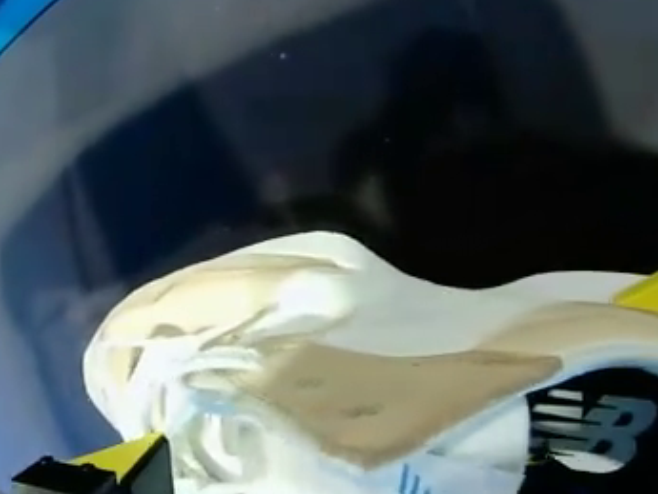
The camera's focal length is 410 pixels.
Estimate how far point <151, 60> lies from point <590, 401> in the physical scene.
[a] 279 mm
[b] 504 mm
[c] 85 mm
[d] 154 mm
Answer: a
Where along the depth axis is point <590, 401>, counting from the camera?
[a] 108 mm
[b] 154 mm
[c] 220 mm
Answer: a
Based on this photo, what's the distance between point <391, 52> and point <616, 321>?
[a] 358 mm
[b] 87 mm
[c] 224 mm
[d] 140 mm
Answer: d
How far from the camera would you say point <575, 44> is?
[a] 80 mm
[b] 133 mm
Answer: b
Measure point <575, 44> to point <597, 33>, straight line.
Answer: 15 mm.
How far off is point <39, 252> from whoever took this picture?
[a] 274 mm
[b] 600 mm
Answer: a
